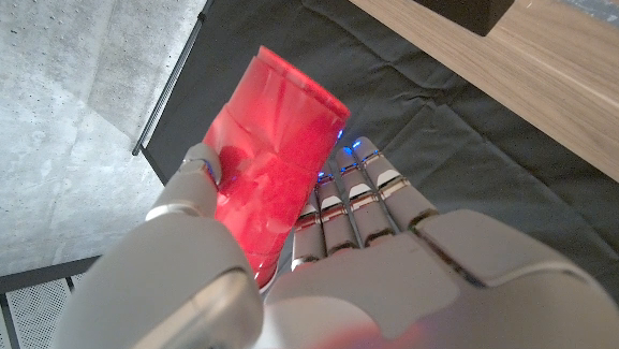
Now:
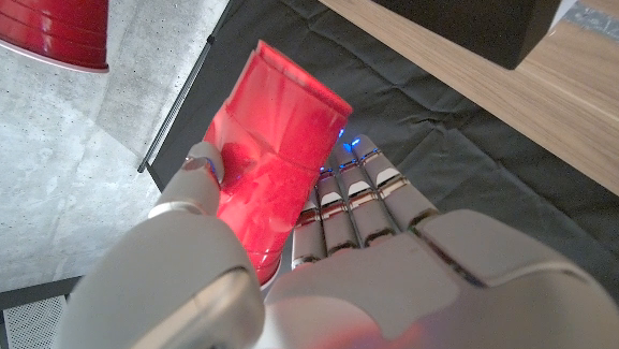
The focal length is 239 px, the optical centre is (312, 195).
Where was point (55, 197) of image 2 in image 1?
[49, 180]
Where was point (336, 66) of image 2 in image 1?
[329, 43]
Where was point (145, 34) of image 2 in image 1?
[134, 11]
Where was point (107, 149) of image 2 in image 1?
[101, 132]
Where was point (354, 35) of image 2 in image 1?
[347, 12]
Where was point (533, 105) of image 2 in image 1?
[515, 78]
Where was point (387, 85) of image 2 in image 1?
[380, 62]
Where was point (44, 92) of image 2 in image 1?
[33, 73]
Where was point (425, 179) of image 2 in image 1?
[415, 155]
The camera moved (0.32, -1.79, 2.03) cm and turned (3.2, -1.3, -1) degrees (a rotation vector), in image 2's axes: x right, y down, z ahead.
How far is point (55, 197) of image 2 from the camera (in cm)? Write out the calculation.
In image 1: (49, 180)
Lens distortion: small
Without the rotation = (49, 180) rotated by (-3.2, 1.3, 1) degrees = (61, 189)
Parallax in y = 189 - 197 = -8 px, too small to triangulate
Depth ≈ 73.1 cm
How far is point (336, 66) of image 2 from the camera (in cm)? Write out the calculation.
In image 1: (329, 43)
Lens distortion: small, but non-square pixels can throw off triangulation
Depth ≈ 59.5 cm
